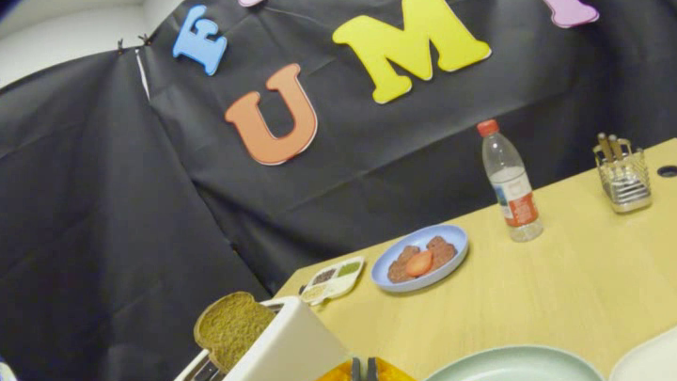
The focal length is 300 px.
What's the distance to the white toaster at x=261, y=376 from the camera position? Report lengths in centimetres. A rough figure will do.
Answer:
Depth: 20 cm.
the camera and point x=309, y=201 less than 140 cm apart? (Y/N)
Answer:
Y
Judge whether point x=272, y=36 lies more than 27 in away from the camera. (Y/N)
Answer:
Y
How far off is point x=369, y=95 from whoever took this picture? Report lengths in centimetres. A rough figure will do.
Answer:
It's roughly 83 cm from the lens.
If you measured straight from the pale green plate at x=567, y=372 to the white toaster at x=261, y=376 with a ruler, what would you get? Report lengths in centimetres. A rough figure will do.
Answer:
Just about 28 cm.
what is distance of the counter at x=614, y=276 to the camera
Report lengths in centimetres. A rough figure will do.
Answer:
That's 24 cm.
